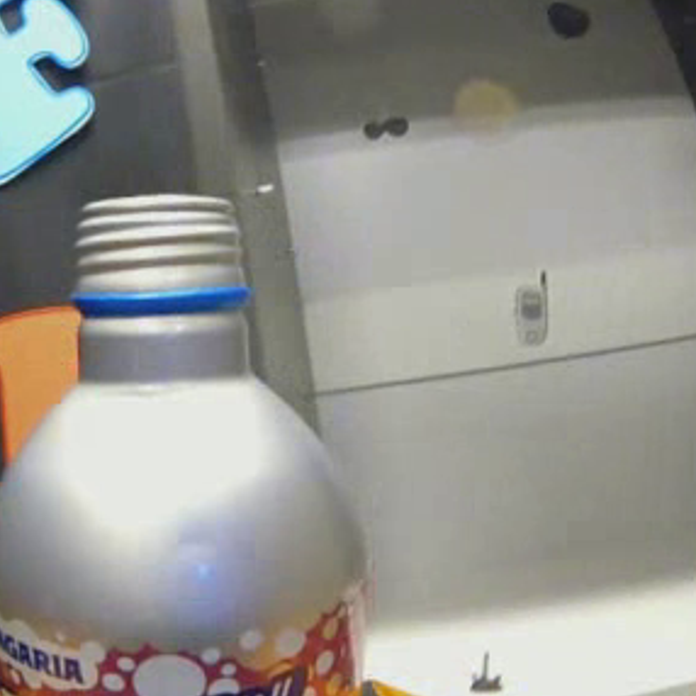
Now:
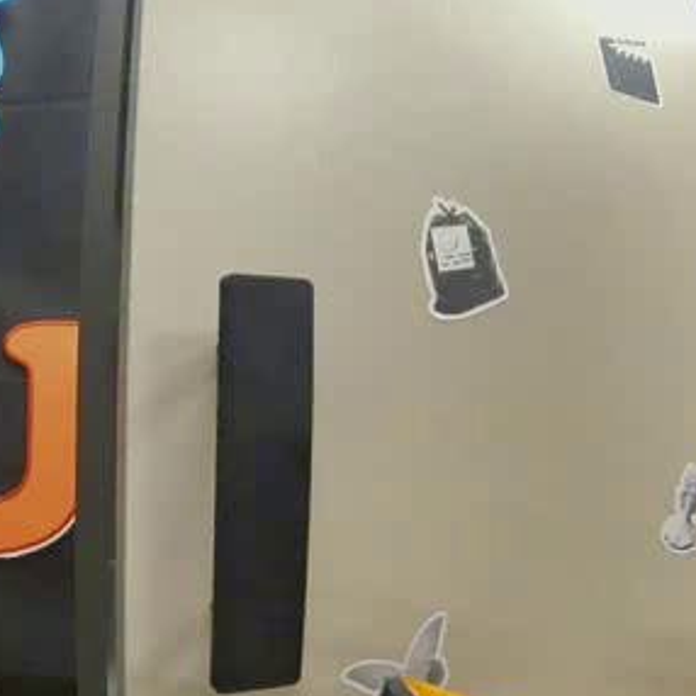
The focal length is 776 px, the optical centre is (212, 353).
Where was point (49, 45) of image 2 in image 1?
[130, 15]
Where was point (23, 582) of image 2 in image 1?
hidden
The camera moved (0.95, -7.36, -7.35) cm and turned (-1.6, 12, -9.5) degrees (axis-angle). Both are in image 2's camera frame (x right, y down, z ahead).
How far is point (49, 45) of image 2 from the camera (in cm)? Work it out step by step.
In image 1: (130, 15)
Lens distortion: too large to triangulate
Estimated depth: about 89.2 cm
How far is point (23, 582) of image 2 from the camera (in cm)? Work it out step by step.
In image 1: hidden, so can't triangulate
Estimated depth: about 78.7 cm
